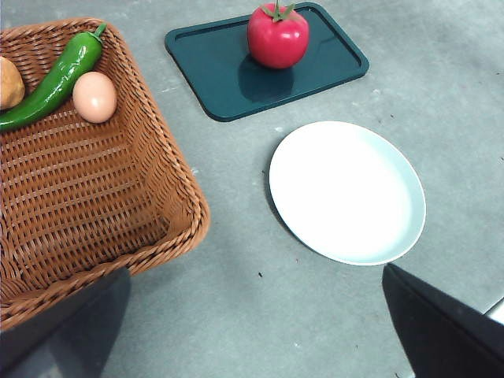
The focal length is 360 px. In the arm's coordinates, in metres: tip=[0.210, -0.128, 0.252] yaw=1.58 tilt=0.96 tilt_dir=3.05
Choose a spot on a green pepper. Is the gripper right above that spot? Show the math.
Green pepper: at (54, 78)
Where the gripper would land: (221, 370)
Offset right in the picture ≈ -0.193 m
Offset up in the picture ≈ 0.263 m
Picture right, in the arm's axes = (cos(yaw), sin(yaw)) = (cos(1.58), sin(1.58)) = (-0.009, 1.000)
Picture up, in the arm's axes = (-sin(yaw), cos(yaw)) = (-1.000, -0.009)
Move = offset right × picture right + offset up × picture up = -0.193 × (-0.009, 1.000) + 0.263 × (-1.000, -0.009) = (-0.261, -0.195) m
Target = tip + move = (0.210, -0.128) + (-0.261, -0.195) = (-0.051, -0.323) m
Distance to move = √((-0.261)² + (-0.195)²) = 0.326 m
Lined up (within 0.02 m)? 0.326 ≥ 0.02, so no
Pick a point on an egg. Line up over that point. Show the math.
Egg: at (94, 96)
Where the gripper would land: (221, 370)
Offset right in the picture ≈ -0.148 m
Offset up in the picture ≈ 0.242 m
Picture right, in the arm's axes = (cos(yaw), sin(yaw)) = (cos(1.58), sin(1.58)) = (-0.009, 1.000)
Picture up, in the arm's axes = (-sin(yaw), cos(yaw)) = (-1.000, -0.009)
Move = offset right × picture right + offset up × picture up = -0.148 × (-0.009, 1.000) + 0.242 × (-1.000, -0.009) = (-0.241, -0.150) m
Target = tip + move = (0.210, -0.128) + (-0.241, -0.150) = (-0.031, -0.278) m
Distance to move = √((-0.241)² + (-0.150)²) = 0.284 m
Lined up before the move (within 0.02 m)? 0.284 ≥ 0.02, so no
